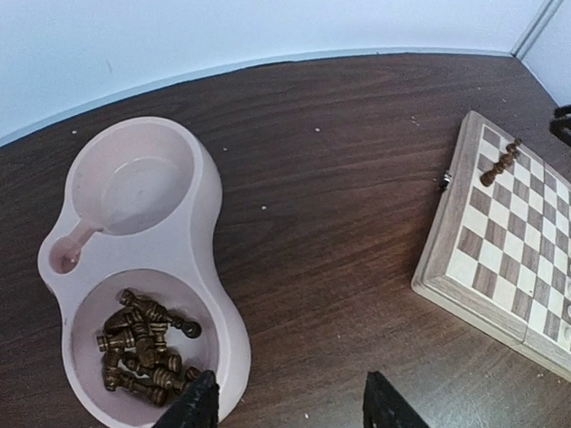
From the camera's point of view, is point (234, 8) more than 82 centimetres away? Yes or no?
no
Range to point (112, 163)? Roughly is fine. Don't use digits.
thirty centimetres
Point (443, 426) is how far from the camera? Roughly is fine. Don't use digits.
twenty-three centimetres
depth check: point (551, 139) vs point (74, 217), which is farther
point (551, 139)
